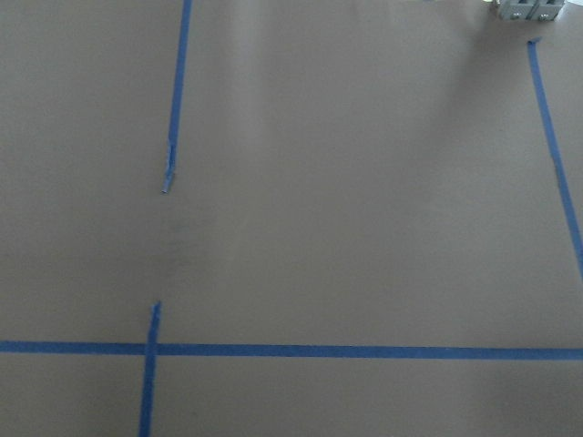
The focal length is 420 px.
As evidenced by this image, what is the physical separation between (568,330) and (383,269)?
0.561ft

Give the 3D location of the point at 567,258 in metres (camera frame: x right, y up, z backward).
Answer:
(0.261, -0.035, -0.400)

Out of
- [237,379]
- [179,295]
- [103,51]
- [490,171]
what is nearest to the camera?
[237,379]

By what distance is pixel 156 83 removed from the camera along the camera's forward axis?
18.32 inches

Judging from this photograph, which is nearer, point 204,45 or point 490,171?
point 490,171

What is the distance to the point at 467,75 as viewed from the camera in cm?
47.0

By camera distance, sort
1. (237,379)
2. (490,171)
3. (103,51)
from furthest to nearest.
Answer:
1. (103,51)
2. (490,171)
3. (237,379)

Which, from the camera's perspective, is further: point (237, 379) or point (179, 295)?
point (179, 295)

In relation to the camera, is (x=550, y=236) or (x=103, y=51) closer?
(x=550, y=236)

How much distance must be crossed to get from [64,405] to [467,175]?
428 millimetres

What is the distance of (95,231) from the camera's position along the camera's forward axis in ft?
1.340

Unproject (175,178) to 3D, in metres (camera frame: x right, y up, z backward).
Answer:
(-0.117, 0.042, -0.427)

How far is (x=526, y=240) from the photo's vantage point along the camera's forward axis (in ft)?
1.330

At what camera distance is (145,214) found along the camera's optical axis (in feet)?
1.360

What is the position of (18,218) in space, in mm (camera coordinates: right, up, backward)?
(-267, 3, -413)

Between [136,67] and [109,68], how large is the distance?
0.098 feet

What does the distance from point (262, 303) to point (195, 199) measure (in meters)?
0.123

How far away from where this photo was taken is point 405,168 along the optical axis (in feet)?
1.413

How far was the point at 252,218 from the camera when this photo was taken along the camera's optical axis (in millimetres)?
412

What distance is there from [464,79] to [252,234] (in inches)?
11.43

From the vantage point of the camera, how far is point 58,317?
0.381 metres

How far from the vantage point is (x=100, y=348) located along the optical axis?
1.219 ft

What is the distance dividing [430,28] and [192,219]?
13.78 inches
